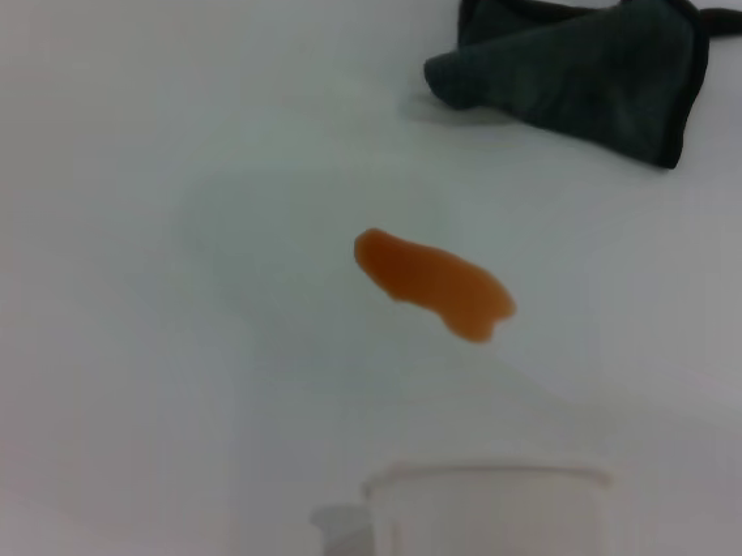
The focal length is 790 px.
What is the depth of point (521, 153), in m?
0.337
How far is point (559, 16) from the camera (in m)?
0.370
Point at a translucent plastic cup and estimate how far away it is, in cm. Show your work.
Location: (476, 513)
Endpoints: (372, 513), (605, 513)
Size in pixels = 605 − 372 = 233 px
Real size ≈ 7.3 cm
Depth = focal length × real size ÷ size in pixels = 790 × 7.3 ÷ 233 = 24.8 cm
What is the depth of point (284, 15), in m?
0.371
